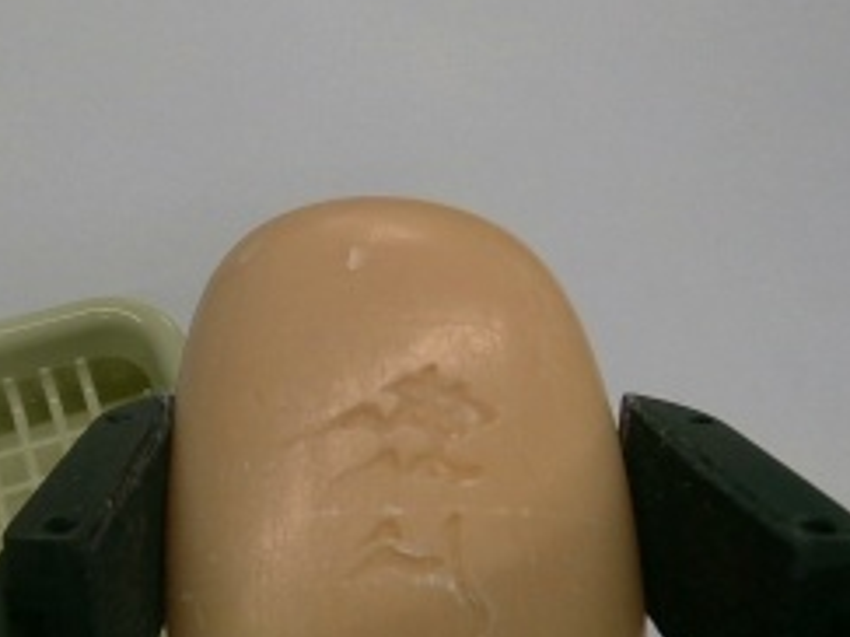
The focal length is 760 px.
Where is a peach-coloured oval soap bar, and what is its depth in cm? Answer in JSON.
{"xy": [407, 603], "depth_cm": 7.4}
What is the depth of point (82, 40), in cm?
27.9
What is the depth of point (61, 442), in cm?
18.2
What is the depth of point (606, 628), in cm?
7.9
